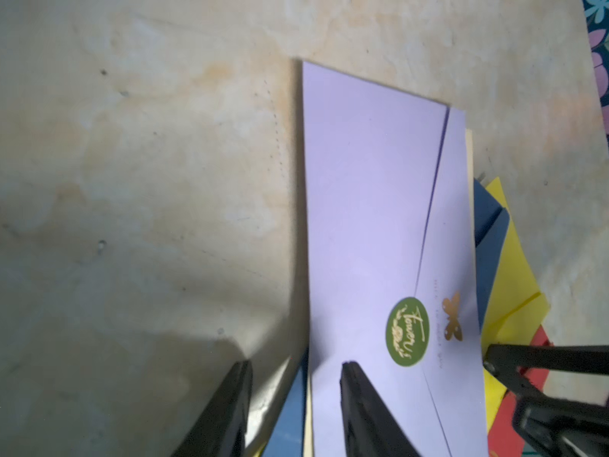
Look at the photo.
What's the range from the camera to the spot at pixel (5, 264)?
2.7 in
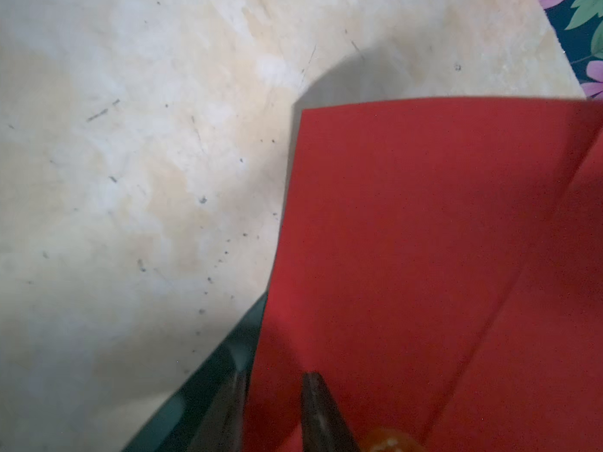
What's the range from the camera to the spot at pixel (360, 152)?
3.9 in
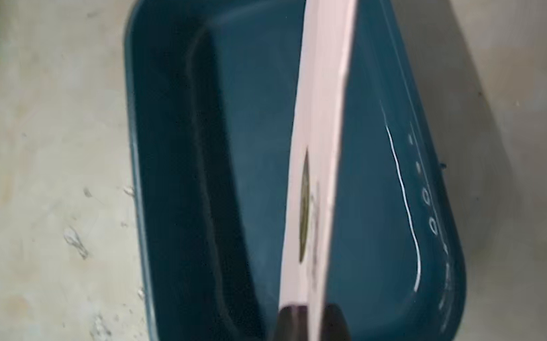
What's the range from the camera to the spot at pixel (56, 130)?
14.5 in
